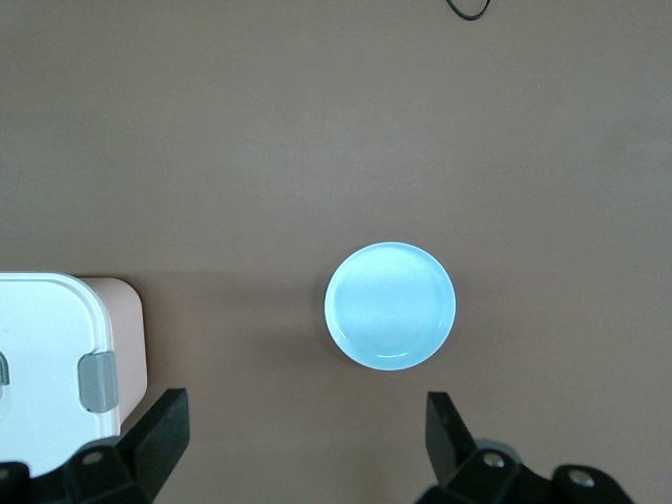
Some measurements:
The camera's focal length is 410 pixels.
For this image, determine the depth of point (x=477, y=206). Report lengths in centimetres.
Point (x=477, y=206) sits about 58.0 centimetres away.
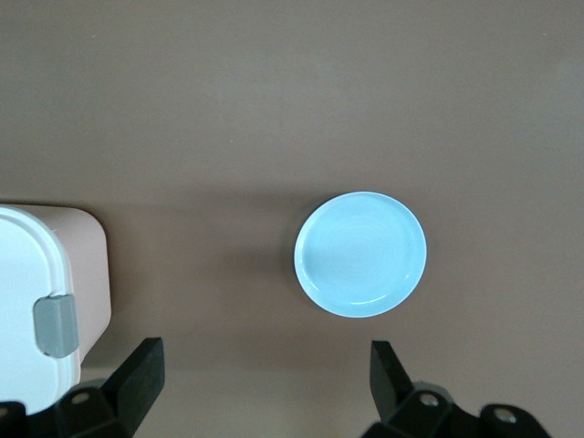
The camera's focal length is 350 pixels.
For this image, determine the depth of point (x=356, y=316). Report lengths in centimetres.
Point (x=356, y=316) sits about 51.4 centimetres away.
